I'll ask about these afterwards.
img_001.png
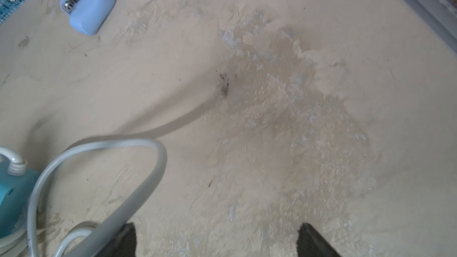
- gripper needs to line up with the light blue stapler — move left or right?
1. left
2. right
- 1
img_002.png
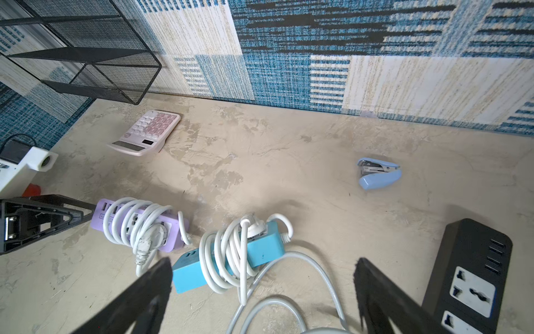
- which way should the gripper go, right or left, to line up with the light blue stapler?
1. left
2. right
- 2
